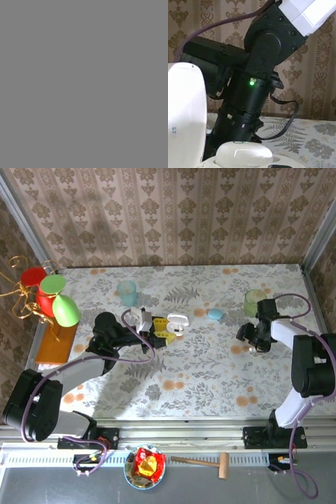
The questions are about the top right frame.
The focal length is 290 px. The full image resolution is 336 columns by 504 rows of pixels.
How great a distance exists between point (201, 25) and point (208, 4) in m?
0.052

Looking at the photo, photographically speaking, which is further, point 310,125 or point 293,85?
point 293,85

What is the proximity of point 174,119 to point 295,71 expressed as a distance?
2.151 feet

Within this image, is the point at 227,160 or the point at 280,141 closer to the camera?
the point at 227,160

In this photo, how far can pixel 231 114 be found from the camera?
15.20 inches

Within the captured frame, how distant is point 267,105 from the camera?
30.33 inches

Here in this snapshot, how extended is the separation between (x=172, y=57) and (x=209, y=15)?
14.8cm

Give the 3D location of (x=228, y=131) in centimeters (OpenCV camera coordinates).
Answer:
(-3.2, 6.4, 38.7)

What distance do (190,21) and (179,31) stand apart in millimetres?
40

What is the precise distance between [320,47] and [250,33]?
1.272ft

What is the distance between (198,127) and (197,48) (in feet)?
0.889

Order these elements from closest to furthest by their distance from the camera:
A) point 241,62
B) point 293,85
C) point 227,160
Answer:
point 227,160 → point 241,62 → point 293,85

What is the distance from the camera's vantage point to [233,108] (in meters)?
0.385

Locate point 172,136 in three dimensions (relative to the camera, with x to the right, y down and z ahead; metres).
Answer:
(-0.024, 0.016, 0.085)

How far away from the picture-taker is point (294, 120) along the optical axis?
0.697 metres

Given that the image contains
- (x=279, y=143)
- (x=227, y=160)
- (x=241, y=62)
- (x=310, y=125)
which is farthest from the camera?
(x=310, y=125)

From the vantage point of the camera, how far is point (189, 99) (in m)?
0.099

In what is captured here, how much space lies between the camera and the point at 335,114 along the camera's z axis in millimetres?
754

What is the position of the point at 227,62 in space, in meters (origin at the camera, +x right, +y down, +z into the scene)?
(-0.031, -0.026, 0.369)

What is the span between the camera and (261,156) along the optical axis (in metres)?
0.094

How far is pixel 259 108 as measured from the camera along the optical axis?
0.389 metres

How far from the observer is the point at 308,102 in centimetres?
75.2
